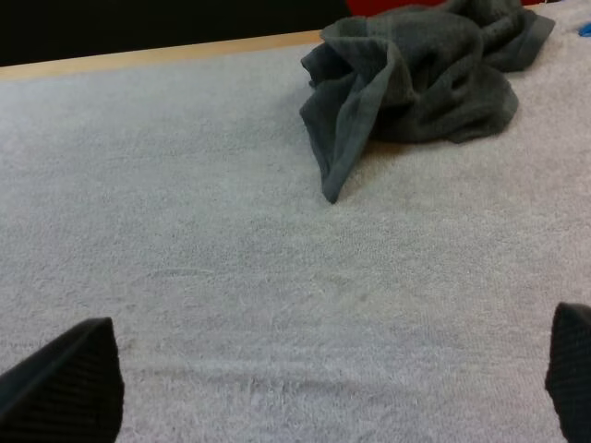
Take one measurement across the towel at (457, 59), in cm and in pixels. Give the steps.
Real size ≈ 25.9 cm
Endpoints: (306, 124), (551, 20)
Apparent size = √((551 − 306)² + (124 − 20)²) = 266 px
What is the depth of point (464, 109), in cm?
49.1
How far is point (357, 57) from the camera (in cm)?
49.5
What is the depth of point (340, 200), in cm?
47.5
